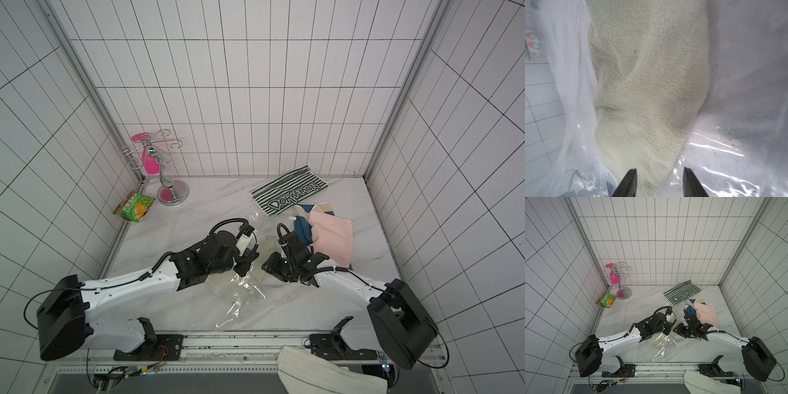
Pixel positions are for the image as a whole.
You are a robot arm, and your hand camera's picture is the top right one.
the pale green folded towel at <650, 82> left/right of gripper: left
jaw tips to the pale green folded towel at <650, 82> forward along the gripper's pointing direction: 6 centimetres
